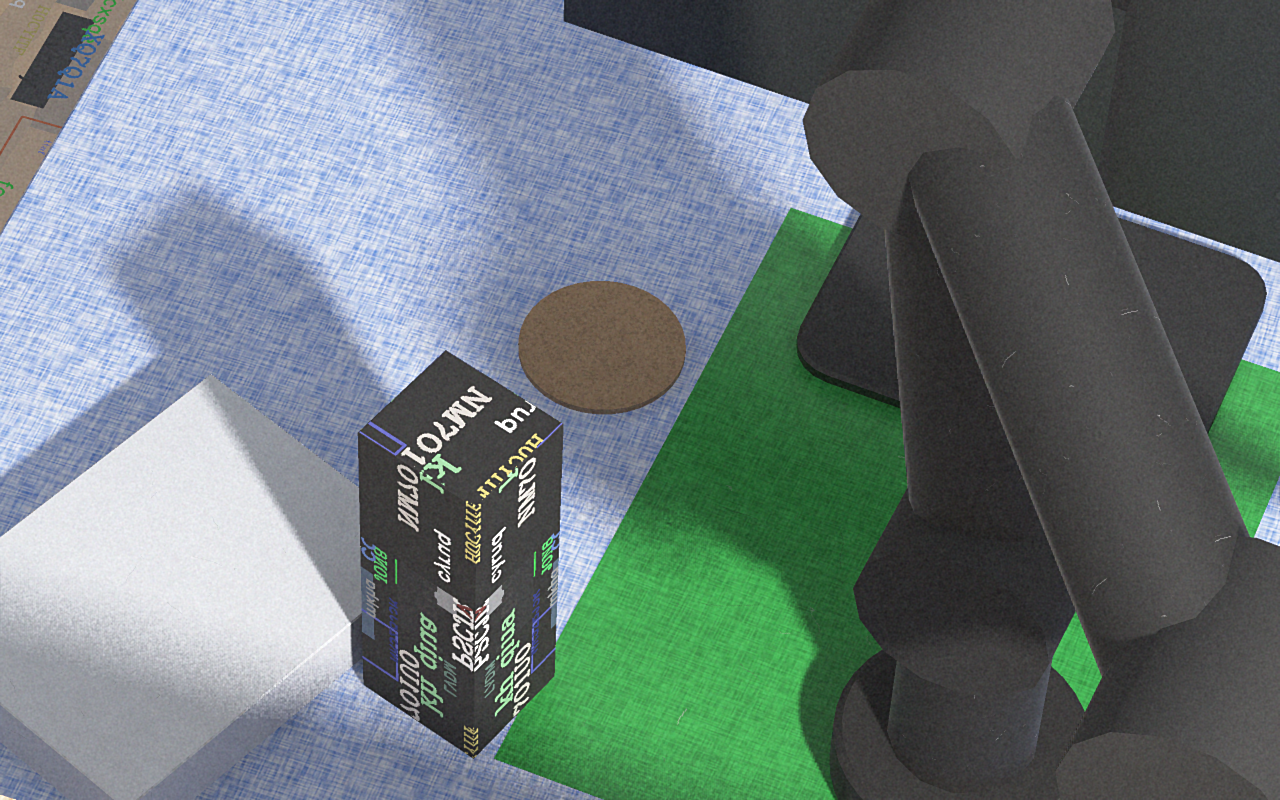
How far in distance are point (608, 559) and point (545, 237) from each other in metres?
0.220

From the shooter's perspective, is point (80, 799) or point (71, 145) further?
point (71, 145)

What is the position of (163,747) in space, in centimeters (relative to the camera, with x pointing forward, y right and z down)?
(209.9, -22.9, 16.7)

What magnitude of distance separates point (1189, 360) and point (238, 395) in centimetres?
50.1

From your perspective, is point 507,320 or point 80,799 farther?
point 507,320

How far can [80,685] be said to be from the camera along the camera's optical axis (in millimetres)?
2120

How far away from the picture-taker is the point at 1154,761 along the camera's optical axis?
1.636m

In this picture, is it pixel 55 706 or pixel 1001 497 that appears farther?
pixel 55 706

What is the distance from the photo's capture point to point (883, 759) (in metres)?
2.112

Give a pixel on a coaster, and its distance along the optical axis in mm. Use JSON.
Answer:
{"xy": [601, 347], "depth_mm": 2309}

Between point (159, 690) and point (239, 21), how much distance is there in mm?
487

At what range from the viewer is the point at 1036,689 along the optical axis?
6.743 ft

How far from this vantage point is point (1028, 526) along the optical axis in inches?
76.74

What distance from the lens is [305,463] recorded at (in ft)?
7.254

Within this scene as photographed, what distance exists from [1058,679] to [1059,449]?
46.1 cm

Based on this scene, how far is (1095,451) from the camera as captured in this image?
1693 mm

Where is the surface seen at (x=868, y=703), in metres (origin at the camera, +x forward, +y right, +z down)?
(2.132, 0.111, 0.148)

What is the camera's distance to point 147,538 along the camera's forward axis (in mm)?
2177
